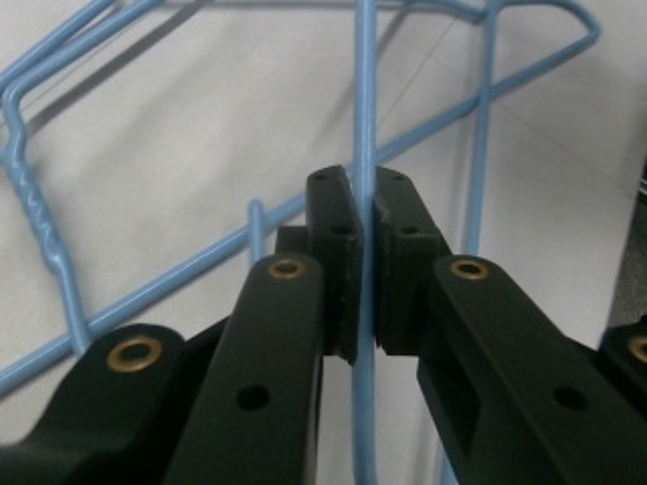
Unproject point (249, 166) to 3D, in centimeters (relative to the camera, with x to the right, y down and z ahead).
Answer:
(-2.4, -2.5, 14.6)

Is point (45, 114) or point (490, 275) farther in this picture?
point (45, 114)

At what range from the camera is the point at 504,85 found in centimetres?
19.2

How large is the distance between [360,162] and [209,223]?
0.053 meters

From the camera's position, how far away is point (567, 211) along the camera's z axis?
175 millimetres

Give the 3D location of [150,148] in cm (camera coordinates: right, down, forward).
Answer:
(-5.5, -3.0, 13.9)

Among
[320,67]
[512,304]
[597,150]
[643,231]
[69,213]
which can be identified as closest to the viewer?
[512,304]

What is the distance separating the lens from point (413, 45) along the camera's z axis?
0.187 metres

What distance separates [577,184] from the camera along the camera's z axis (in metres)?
0.182

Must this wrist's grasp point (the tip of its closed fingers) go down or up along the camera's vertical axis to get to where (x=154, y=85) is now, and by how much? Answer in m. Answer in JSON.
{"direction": "up", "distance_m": 0.048}

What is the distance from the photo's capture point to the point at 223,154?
14.5cm

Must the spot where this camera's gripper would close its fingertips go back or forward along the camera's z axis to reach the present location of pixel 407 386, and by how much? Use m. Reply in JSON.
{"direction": "forward", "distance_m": 0.025}

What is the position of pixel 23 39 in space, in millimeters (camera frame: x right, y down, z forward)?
(-98, -66, 141)

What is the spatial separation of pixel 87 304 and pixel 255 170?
6.4 cm

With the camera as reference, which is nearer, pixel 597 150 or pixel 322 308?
pixel 322 308

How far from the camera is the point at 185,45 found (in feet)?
0.515

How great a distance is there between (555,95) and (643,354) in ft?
0.563

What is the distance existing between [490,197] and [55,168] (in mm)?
148

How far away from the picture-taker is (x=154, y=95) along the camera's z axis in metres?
0.146

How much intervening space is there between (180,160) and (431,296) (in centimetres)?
9.6

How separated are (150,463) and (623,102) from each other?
0.249 metres

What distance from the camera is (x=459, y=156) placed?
0.171 metres

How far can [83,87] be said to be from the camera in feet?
0.462

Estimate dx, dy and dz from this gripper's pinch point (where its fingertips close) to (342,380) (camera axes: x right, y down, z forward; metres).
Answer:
(0.001, 0.045, 0.020)

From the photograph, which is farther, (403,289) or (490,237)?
(490,237)

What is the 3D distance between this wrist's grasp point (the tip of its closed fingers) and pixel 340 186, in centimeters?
0.9

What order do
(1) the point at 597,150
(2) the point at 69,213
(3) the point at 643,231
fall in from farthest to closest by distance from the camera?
(3) the point at 643,231 → (1) the point at 597,150 → (2) the point at 69,213
